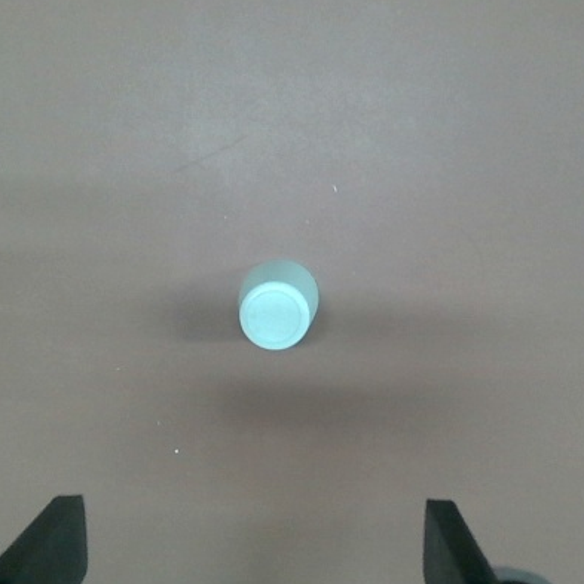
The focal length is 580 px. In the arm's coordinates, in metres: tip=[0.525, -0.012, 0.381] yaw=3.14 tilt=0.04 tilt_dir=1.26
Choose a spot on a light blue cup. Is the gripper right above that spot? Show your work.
Light blue cup: pixel (281, 290)
Going straight down, the gripper lands at: (286, 322)
Gap right in the picture ≈ -0.003 m
Gap up in the picture ≈ 0.026 m
Picture right, in the arm's axes = (cos(yaw), sin(yaw)) = (cos(3.14), sin(3.14)) = (-1.000, 0.002)
Picture up, in the arm's axes = (-sin(yaw), cos(yaw)) = (-0.002, -1.000)
Move = gap right × picture right + gap up × picture up = -0.003 × (-1.000, 0.002) + 0.026 × (-0.002, -1.000) = (0.003, -0.026) m
Goal = tip + move = (0.525, -0.012) + (0.003, -0.026) = (0.528, -0.038) m
Length of the move = √(0.003² + (-0.026)²) = 0.026 m
Lined up (within 0.02 m)? 0.026 ≥ 0.02, so no
